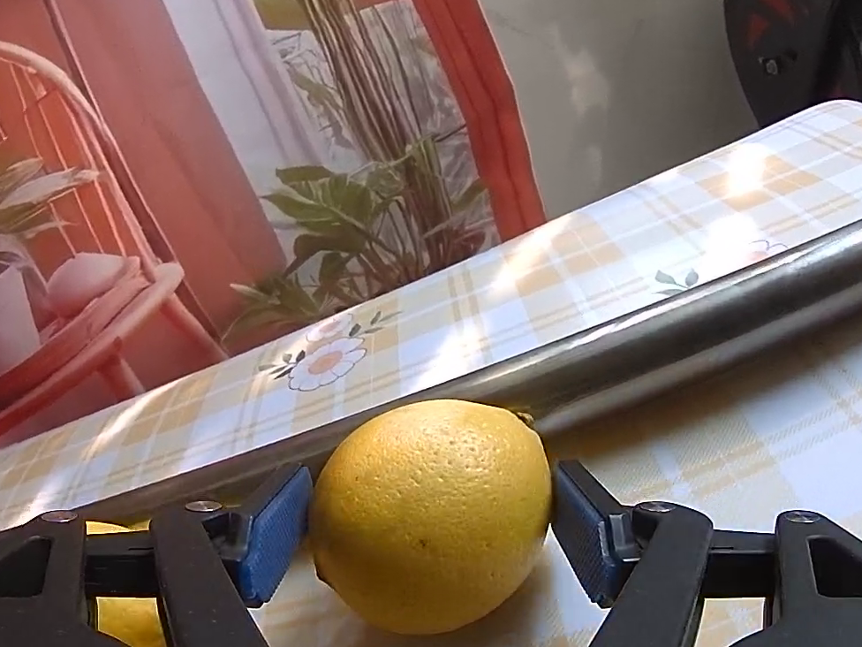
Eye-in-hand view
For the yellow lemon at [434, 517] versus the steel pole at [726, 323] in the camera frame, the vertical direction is down.
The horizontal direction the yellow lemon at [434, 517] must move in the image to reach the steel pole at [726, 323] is right.
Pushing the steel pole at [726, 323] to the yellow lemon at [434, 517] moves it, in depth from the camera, closer
